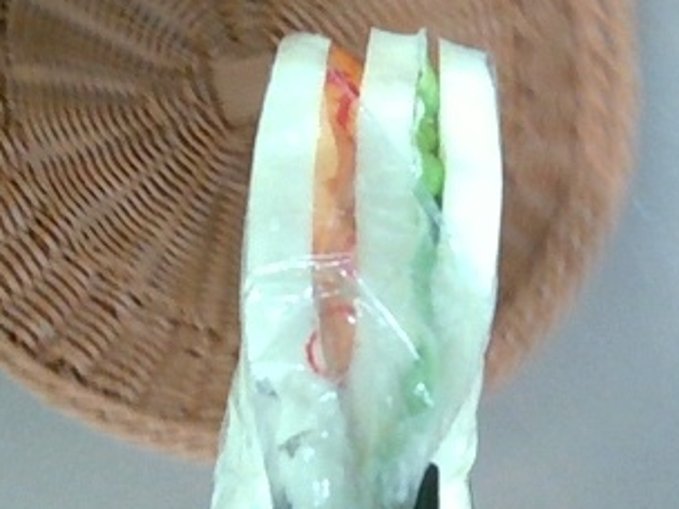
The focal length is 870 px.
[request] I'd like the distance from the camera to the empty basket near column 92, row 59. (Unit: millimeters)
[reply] 364 millimeters
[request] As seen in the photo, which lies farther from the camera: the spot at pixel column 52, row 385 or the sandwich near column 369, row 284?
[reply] The spot at pixel column 52, row 385
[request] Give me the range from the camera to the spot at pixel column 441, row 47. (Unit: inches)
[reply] 6.5 inches
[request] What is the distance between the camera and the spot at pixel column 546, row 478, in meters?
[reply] 0.392 meters
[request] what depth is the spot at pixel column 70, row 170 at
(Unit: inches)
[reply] 14.9 inches
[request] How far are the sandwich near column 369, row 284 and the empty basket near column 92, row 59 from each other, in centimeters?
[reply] 26.1 centimeters
